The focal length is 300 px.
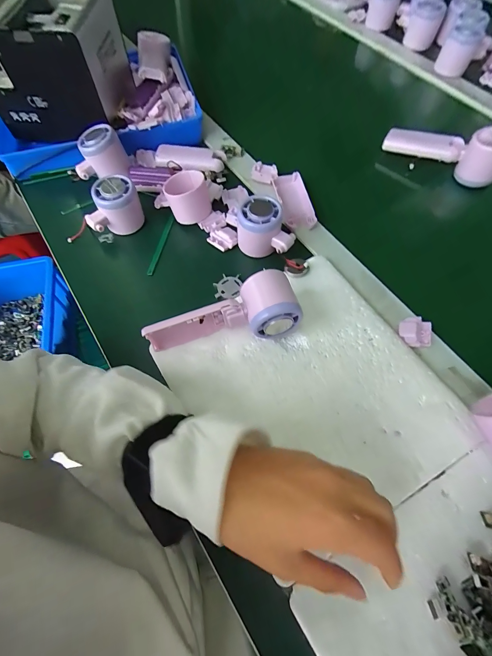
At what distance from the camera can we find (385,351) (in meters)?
0.345

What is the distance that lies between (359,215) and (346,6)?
475mm

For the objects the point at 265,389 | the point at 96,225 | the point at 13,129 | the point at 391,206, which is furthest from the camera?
the point at 391,206

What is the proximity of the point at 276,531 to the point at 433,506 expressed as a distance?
18.7 cm

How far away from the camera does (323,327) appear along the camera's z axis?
361mm

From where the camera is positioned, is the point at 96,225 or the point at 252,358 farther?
the point at 96,225

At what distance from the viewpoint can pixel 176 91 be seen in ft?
1.722

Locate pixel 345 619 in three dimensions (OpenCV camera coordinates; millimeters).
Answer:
(80, 236, 227)

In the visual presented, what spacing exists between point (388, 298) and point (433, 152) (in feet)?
0.872

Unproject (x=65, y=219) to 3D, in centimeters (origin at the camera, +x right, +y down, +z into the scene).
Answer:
(-26.8, -15.7, 45.3)

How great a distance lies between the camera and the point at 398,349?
34.9 cm

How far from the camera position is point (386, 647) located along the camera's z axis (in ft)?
0.731

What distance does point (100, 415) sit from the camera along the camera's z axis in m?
0.220

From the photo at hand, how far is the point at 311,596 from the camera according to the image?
0.236 meters

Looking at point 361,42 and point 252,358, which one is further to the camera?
point 361,42

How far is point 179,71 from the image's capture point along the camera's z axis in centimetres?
59.9

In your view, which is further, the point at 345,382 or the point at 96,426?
the point at 345,382

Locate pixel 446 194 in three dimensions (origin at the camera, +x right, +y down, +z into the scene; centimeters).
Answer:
(31.9, -20.8, 53.4)

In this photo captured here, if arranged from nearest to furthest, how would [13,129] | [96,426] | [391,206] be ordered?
1. [96,426]
2. [13,129]
3. [391,206]

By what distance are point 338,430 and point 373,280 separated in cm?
20.4

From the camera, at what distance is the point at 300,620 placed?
22.8 cm

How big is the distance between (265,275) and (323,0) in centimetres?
81.9

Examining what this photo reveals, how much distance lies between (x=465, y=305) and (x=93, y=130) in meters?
0.835
